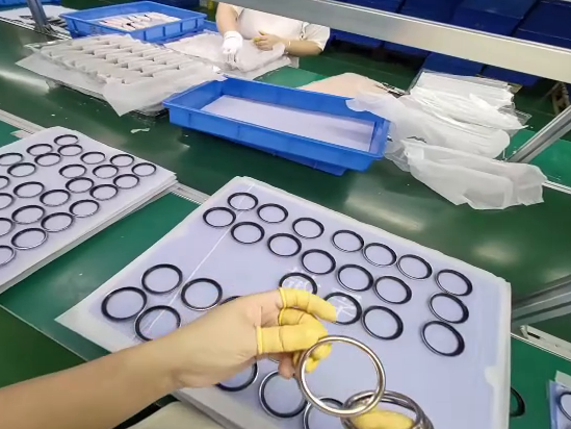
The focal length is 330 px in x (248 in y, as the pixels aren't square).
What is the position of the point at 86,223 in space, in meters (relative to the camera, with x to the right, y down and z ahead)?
(-0.392, 0.023, 0.622)

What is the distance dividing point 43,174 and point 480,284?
0.890m

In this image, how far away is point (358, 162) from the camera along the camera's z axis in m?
0.778

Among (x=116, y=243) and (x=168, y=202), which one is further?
(x=168, y=202)

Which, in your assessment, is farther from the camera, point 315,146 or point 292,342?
point 315,146

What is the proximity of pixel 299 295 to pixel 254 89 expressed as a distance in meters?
0.972

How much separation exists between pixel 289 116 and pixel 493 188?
2.080 feet

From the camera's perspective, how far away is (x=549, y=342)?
0.681 meters

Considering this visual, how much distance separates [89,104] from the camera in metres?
0.997

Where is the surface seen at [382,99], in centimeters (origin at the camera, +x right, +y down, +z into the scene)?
(26.3, -42.2, 88.6)

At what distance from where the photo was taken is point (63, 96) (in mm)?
1029

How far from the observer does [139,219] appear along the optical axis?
704 mm

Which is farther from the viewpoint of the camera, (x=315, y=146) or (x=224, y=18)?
(x=224, y=18)

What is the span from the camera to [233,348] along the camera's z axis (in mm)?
221

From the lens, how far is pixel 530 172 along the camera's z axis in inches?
35.77

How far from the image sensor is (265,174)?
102.6 cm

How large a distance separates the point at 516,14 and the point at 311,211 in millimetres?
3271

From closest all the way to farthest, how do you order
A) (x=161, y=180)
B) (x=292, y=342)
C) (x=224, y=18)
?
1. (x=292, y=342)
2. (x=161, y=180)
3. (x=224, y=18)

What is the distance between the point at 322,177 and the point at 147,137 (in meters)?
0.588

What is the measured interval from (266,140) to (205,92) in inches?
13.07

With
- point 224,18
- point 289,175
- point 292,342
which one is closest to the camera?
point 292,342

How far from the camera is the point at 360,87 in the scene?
1.360 meters

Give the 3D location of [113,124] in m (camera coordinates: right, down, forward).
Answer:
(-0.556, -0.389, 0.988)
